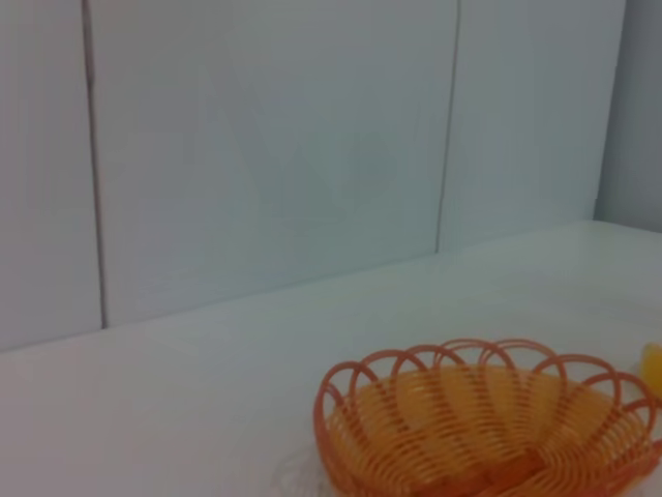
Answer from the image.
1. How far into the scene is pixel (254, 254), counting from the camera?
I'd say 21.5 inches.
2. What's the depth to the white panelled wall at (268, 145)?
Roughly 20.7 inches.
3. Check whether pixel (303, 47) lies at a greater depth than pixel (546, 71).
no
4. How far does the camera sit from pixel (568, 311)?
22.0 inches.
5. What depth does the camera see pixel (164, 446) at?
It's about 13.0 inches away.
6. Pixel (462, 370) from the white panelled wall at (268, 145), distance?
My estimate is 10.5 inches.
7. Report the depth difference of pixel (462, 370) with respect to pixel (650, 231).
My estimate is -21.3 inches.
